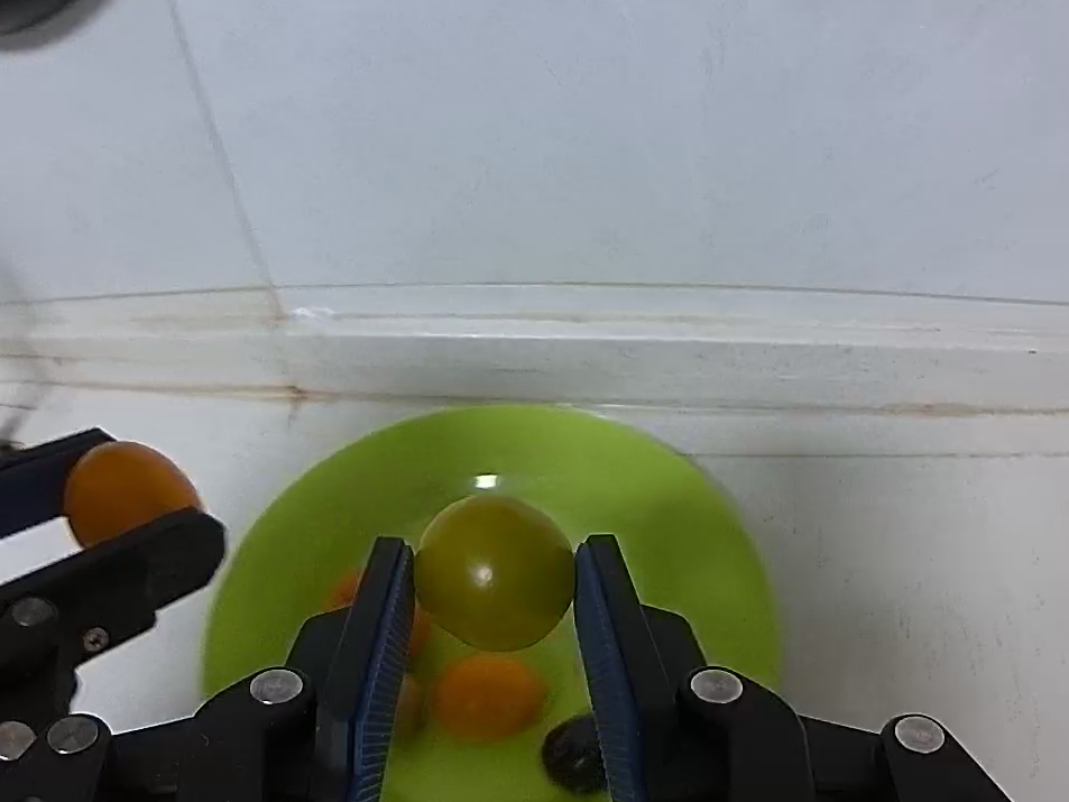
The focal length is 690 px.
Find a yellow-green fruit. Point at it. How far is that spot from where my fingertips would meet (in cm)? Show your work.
Where the fingertips would meet: pixel (499, 560), depth ≈ 12.9 cm
Yellow-green fruit: pixel (492, 568), depth ≈ 11.1 cm
Ahead = object depth − fingertip depth = 11.1 − 12.9 = -1.8 cm
Right of the fingertips ≈ -0.1 cm
Down from the fingertips ≈ -0.4 cm
Distance = √(ahead² + right² + down²) = √((-1.8)² + (-0.1)² + (-0.4)²) = 1.8 cm
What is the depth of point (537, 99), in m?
0.253
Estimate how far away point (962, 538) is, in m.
0.253
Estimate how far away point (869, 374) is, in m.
0.298
